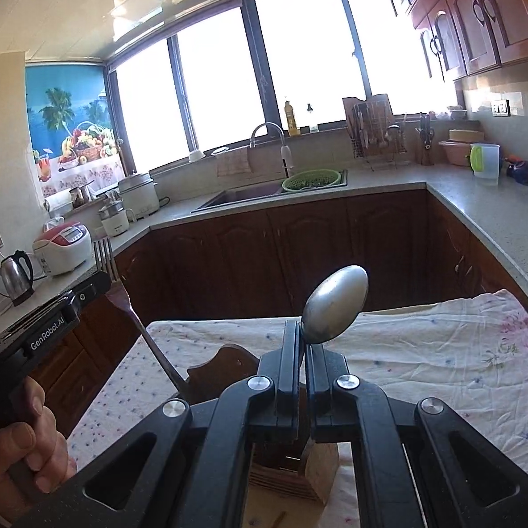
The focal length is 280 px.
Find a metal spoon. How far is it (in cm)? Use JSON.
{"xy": [335, 303], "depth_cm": 10.6}
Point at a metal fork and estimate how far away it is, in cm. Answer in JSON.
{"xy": [117, 294], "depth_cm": 19.8}
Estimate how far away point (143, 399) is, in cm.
36.9
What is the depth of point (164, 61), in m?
1.552
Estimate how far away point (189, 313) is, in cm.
162.3
